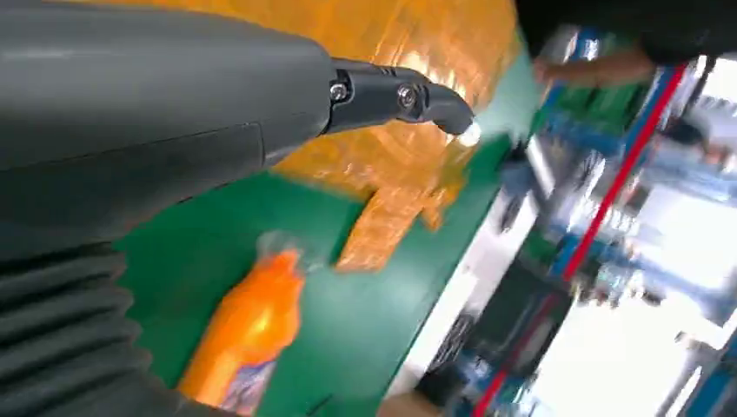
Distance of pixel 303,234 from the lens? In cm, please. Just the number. 41.6
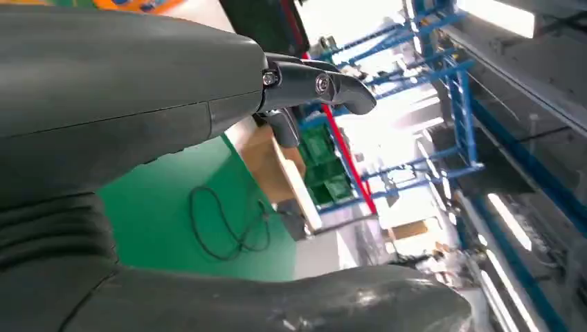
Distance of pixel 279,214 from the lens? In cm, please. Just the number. 107.2
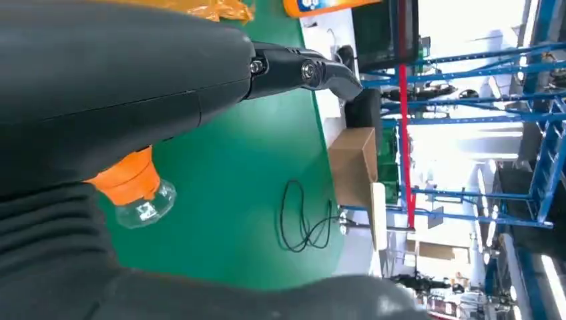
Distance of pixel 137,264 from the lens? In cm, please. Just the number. 34.0
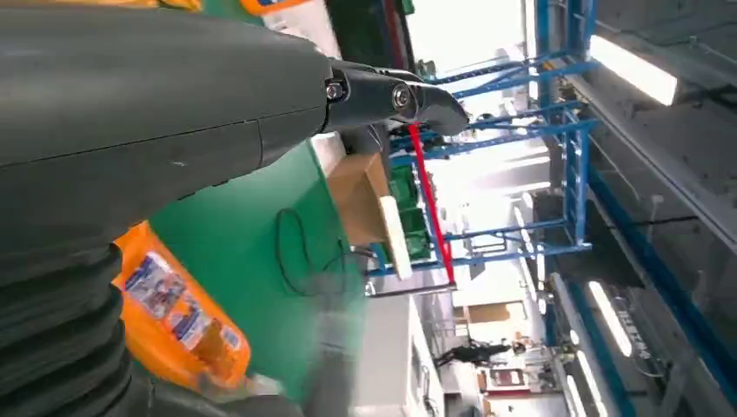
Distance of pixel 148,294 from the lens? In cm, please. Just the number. 34.0
